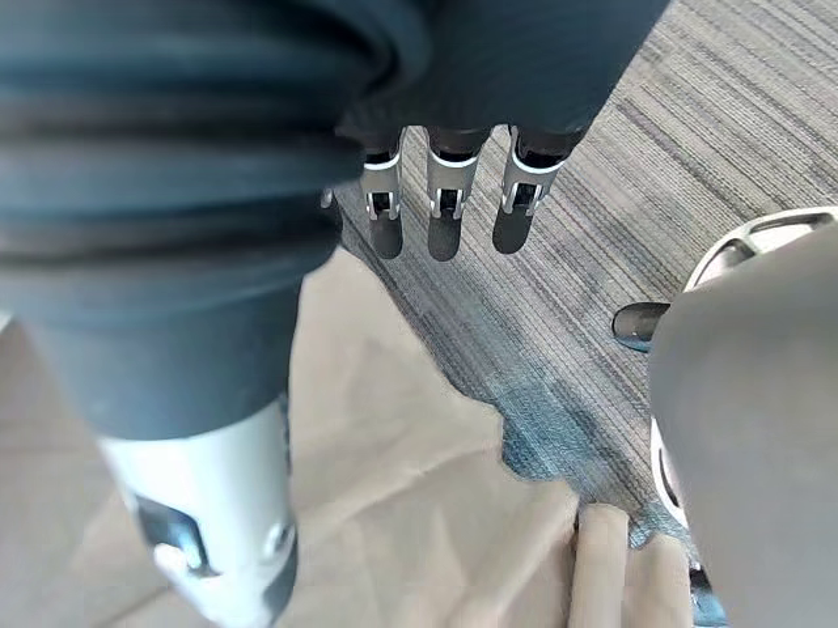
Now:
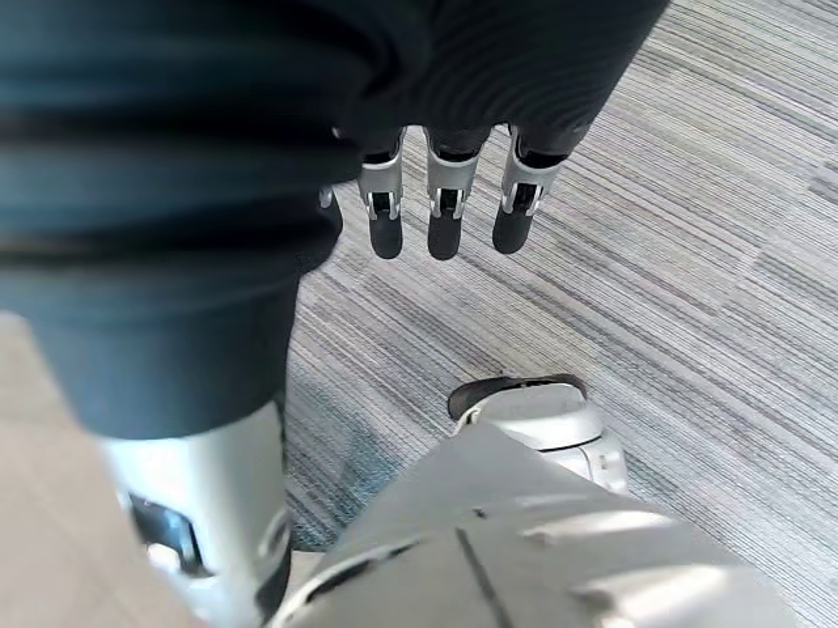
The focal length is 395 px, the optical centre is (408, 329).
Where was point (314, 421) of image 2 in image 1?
[467, 308]
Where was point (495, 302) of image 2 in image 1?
[708, 223]
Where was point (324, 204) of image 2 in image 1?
on the gripper
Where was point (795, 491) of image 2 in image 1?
out of view
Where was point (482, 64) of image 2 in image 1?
on the gripper
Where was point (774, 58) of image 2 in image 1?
out of view
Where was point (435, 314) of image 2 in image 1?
[628, 224]
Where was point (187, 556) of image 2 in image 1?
on the gripper
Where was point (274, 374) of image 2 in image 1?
on the gripper
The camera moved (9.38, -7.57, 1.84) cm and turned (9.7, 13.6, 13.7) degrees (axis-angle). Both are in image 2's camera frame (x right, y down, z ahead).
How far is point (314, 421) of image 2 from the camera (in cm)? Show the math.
Same point in image 1: (467, 308)
Lens distortion: small
Corrected for the turn = (467, 308) rotated by (-9.7, -13.6, -13.7) degrees = (375, 373)
Shift in x = 375 − 314 = 61 px
Pixels from centre = 375 − 408 = -33 px
Depth = (focal length × move right − pixels from centre × move ahead) / shift = (395 × 9.38 − (-33) × 1.84) / 61 = (3705.1 − (-60.72)) / 61 = 3765.82 / 61 = 61.7 cm
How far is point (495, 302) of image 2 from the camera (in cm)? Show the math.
Same point in image 1: (708, 223)
Lens distortion: small
Corrected for the turn = (708, 223) rotated by (-9.7, -13.6, -13.7) degrees = (554, 254)
Shift in x = 554 − 495 = 59 px
Pixels from centre = 554 − 408 = 146 px
Depth = (focal length × move right − pixels from centre × move ahead) / shift = (395 × 9.38 − 146 × 1.84) / 59 = (3705.1 − 268.64) / 59 = 3436.46 / 59 = 58.2 cm
